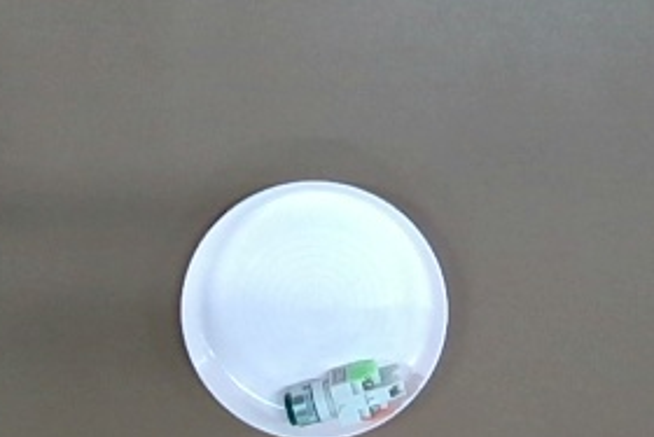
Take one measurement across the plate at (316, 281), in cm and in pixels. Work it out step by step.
Real size ≈ 18.4 cm
Edge pixels: (183, 310), (447, 310)
Apparent size = 447 − 183 = 264 px
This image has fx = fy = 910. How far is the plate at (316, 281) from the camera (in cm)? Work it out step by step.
Distance from the camera = focal length × real size / apparent size = 910 × 18.4 / 264 = 63.4 cm
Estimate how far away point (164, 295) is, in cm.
64.2
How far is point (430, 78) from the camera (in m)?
0.625
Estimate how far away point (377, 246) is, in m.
0.635
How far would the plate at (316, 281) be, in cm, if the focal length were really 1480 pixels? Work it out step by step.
Distance from the camera = focal length × real size / apparent size = 1480 × 18.4 / 264 = 103.2 cm
